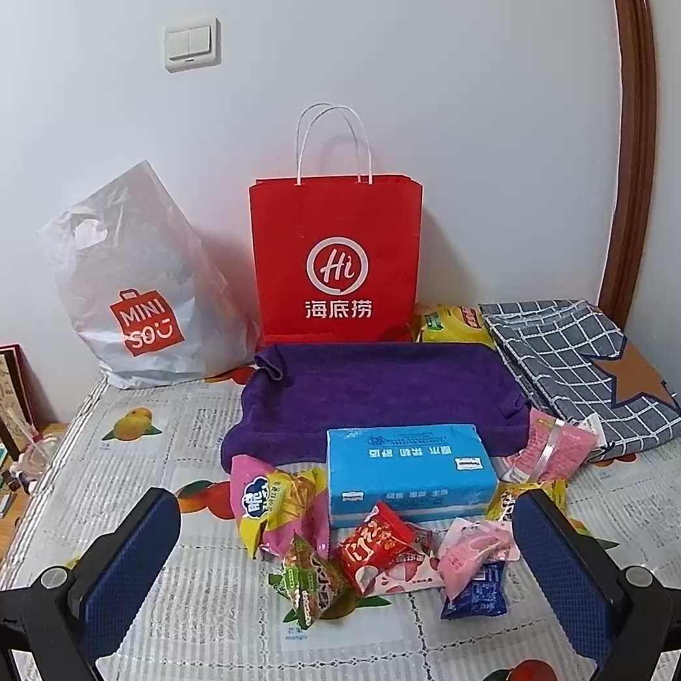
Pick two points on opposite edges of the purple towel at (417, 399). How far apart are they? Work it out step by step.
Physical size ≈ 35.1 cm
Edge pixels: (241, 409), (525, 393)
Size in the image = √((525 − 241)² + (409 − 393)²) = 284 px
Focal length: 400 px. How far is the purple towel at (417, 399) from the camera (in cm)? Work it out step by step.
Distance = focal length × physical size ÷ size in the image = 400 × 35.1 ÷ 284 = 49.4 cm
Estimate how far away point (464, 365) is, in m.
0.584
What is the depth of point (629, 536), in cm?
32.0
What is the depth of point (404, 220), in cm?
49.8
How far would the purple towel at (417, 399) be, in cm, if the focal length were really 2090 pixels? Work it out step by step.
Distance = focal length × physical size ÷ size in the image = 2090 × 35.1 ÷ 284 = 258.3 cm
